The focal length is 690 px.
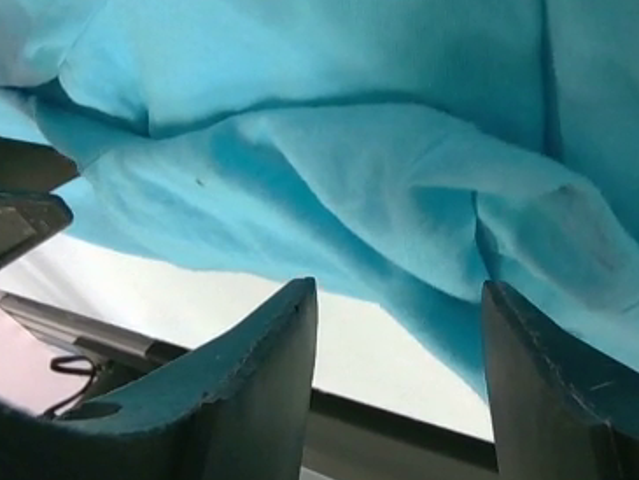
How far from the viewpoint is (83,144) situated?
288 mm

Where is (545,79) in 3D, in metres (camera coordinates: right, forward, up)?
(0.050, 0.144, 0.035)

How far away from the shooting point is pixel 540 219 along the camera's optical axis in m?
0.147

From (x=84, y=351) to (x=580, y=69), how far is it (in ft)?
2.334

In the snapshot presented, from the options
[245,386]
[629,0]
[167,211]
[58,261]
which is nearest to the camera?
[245,386]

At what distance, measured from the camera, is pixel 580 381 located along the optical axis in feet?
0.275

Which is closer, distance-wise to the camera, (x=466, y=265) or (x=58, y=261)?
(x=466, y=265)

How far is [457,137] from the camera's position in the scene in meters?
0.152

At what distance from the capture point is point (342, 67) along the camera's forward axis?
17.2 cm

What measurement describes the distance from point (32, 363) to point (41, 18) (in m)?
0.784

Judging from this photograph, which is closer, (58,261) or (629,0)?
(629,0)

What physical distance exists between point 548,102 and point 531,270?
0.129 feet

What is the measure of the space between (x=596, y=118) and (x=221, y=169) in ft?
0.404

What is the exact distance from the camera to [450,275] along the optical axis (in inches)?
6.73

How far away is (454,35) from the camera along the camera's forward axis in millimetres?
146

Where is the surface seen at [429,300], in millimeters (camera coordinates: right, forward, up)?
(31, 192, -17)

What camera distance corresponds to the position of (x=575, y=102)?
5.54 inches

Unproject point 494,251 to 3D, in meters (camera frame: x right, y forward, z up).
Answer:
(0.043, 0.167, -0.003)

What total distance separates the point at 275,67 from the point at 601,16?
0.310 feet

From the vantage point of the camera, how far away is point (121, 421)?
75mm

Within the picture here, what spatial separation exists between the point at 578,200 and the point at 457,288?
0.154 ft

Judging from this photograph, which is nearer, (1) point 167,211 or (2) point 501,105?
(2) point 501,105

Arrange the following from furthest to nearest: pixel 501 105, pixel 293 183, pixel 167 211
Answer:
pixel 167 211 > pixel 293 183 > pixel 501 105
